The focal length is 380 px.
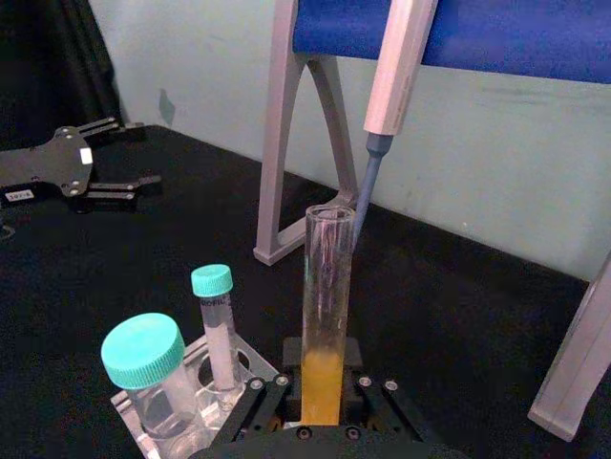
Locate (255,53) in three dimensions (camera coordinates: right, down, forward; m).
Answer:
(-0.067, -0.246, 0.522)

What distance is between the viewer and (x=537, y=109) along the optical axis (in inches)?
12.65

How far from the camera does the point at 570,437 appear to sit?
23.4 cm

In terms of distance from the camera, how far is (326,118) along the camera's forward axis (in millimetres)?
402

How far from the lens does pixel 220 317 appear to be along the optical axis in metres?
0.204

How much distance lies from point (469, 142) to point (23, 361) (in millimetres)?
448

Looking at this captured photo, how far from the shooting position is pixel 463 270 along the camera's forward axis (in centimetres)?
37.6

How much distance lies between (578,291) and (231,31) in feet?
1.735

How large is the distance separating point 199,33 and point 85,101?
0.414m

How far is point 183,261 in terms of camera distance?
41.2 centimetres

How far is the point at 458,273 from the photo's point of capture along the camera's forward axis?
37.2 cm

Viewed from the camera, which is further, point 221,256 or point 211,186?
point 211,186

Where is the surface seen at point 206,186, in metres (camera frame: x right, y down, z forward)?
(-0.143, -0.063, 0.558)

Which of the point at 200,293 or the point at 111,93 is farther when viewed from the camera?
the point at 111,93

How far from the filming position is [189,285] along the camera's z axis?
0.379 meters

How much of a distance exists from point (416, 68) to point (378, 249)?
214 millimetres

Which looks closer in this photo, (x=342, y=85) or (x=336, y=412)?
(x=336, y=412)

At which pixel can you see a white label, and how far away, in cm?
(19, 195), 30.3 cm
